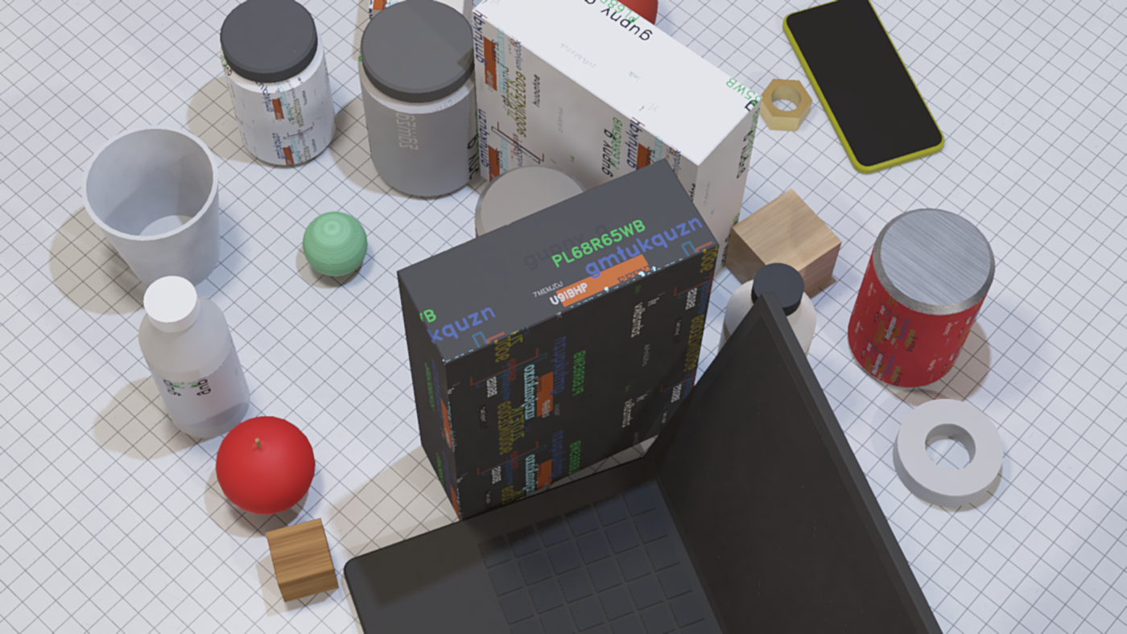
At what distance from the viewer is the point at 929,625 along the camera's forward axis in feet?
2.955

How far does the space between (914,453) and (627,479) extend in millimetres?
180

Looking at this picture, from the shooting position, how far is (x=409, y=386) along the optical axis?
1165 mm

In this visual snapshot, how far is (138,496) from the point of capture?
112.7 cm

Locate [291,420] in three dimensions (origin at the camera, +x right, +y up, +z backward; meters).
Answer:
(-0.174, -0.066, -1.152)

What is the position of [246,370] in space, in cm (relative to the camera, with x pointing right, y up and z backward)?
(-20.5, -3.5, -116.8)

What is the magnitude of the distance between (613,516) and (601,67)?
0.275 metres

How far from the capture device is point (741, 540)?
1042mm

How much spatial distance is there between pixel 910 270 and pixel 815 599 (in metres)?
0.219

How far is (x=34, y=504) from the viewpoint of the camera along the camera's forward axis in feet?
3.686

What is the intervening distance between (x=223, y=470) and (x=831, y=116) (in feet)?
1.596

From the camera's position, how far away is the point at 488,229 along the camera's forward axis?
1092 millimetres

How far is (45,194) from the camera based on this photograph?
1229 millimetres

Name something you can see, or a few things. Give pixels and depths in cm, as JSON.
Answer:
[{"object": "cup", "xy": [156, 201], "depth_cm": 120.2}, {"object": "phone", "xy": [863, 84], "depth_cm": 126.9}]

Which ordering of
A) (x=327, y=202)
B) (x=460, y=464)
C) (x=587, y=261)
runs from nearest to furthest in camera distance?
(x=587, y=261), (x=460, y=464), (x=327, y=202)

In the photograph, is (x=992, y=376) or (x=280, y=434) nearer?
(x=280, y=434)

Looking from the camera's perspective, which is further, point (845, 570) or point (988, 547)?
point (988, 547)

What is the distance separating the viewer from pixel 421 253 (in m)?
1.211
